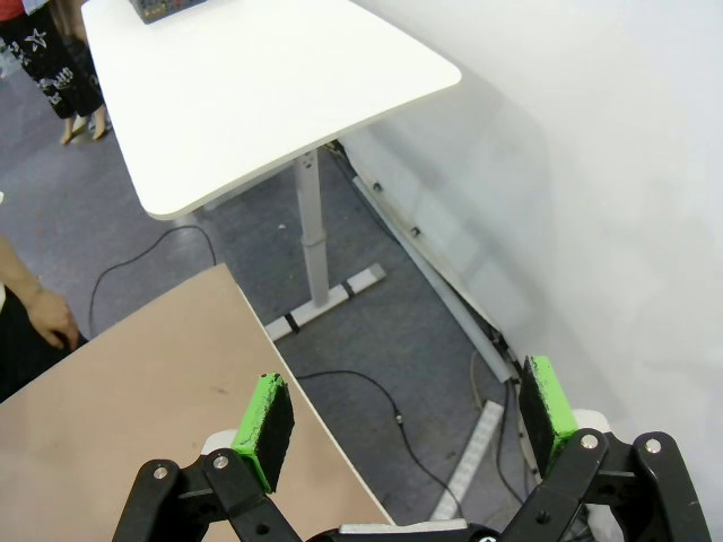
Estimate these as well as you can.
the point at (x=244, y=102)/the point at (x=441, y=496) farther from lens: point at (x=441, y=496)
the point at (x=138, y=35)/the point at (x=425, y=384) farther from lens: point at (x=425, y=384)
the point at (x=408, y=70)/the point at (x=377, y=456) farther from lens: point at (x=377, y=456)
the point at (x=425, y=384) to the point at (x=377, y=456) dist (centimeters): 26.7
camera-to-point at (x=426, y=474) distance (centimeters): 108.9
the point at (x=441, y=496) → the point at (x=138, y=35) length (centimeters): 139.7
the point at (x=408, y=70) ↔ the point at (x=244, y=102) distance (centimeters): 26.8
